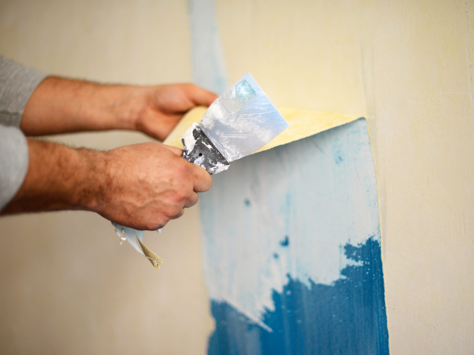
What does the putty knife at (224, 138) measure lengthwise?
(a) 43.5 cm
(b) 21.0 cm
b
